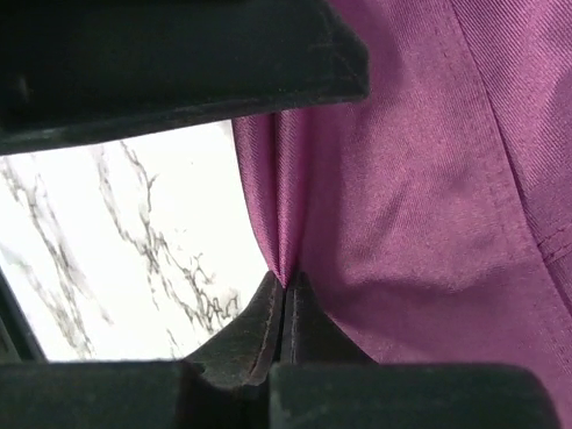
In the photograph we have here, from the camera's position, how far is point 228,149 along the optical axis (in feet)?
0.574

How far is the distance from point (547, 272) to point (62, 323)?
0.974ft

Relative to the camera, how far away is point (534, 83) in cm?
10.5

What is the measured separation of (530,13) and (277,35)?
59 millimetres

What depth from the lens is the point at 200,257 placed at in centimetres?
20.0

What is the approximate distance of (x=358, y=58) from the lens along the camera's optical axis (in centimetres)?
10.5

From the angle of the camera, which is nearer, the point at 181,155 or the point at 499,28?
the point at 499,28

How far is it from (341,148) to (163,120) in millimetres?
69

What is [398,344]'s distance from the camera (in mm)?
145

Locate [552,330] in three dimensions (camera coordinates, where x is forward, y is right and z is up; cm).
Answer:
(11.5, 7.0, -3.0)

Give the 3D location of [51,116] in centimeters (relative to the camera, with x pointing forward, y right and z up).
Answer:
(8.0, -4.0, 1.7)

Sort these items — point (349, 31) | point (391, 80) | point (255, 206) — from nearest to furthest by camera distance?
1. point (349, 31)
2. point (391, 80)
3. point (255, 206)

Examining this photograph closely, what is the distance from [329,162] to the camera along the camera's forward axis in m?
0.144

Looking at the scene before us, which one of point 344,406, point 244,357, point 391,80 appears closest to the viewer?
point 344,406

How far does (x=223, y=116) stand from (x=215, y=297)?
0.400 feet

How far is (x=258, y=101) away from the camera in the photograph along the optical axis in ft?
0.316

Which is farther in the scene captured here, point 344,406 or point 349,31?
point 349,31

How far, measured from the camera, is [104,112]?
0.269 ft

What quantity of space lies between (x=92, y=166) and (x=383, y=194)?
0.166 m

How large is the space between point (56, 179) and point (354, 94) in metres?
0.217

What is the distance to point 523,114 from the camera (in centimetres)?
10.8

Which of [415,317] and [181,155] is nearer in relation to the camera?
[415,317]

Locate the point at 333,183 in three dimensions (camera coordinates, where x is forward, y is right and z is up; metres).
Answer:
(0.145, 0.015, 0.010)
